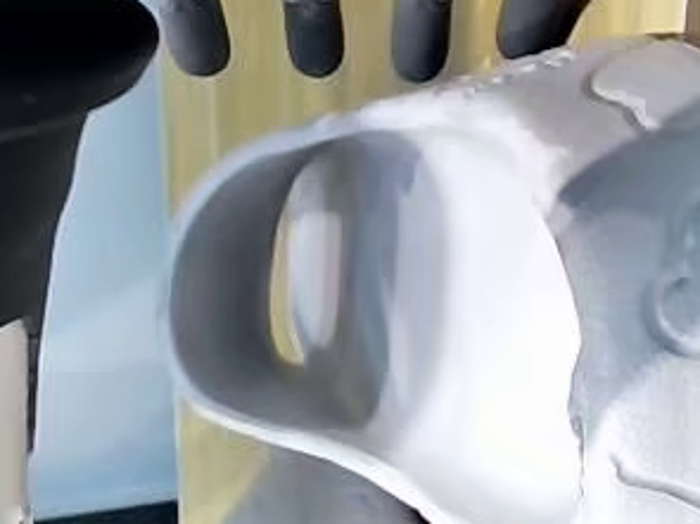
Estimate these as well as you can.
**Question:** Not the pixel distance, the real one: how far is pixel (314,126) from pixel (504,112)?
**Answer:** 57 millimeters

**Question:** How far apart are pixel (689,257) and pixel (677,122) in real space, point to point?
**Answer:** 19 millimeters

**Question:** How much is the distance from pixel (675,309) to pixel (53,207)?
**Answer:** 75 millimeters

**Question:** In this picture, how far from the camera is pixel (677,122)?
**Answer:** 99 millimeters

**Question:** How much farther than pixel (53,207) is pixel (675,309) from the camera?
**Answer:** 29 millimeters

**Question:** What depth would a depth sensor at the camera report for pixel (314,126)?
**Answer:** 152 millimeters

